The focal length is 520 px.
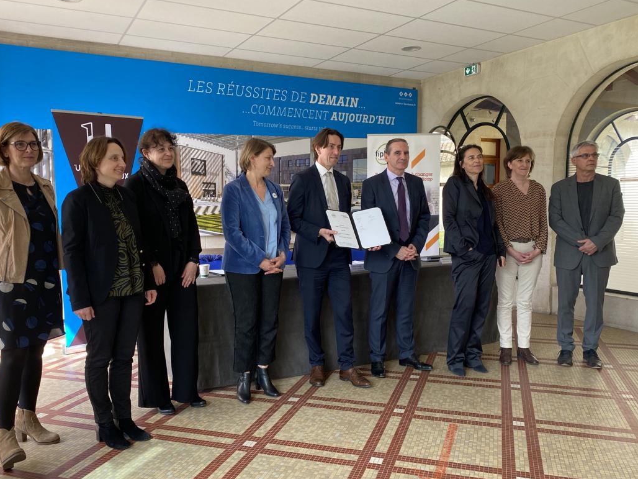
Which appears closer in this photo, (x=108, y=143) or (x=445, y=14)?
(x=108, y=143)

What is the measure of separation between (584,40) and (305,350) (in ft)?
15.2

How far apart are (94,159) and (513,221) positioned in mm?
3111

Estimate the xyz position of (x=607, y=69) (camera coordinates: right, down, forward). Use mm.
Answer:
(3110, -1825, 5664)

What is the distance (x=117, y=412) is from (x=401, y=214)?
231 cm

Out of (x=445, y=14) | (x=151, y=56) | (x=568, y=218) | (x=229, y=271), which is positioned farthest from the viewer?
(x=151, y=56)

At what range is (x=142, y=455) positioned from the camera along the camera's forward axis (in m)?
2.73

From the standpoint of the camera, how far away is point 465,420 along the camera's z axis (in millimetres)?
3172

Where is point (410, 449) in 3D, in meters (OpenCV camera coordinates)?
(0.50, 1.14, 2.80)

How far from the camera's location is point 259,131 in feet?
23.2

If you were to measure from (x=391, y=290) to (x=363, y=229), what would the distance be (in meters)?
0.58

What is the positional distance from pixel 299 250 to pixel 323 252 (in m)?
0.18

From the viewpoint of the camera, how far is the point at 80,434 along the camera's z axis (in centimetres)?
303

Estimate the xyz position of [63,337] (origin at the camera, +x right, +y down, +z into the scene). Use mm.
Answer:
(-2660, 1023, 5395)

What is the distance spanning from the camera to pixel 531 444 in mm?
2853

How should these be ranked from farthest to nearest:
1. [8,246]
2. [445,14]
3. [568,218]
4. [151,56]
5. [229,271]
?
[151,56]
[445,14]
[568,218]
[229,271]
[8,246]

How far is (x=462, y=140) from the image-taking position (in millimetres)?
7826

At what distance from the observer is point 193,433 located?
2.99 metres

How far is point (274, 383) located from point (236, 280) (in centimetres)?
96

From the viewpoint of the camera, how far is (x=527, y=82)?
21.3ft

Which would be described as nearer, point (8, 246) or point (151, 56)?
point (8, 246)

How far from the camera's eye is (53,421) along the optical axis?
323cm

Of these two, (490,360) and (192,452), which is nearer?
(192,452)
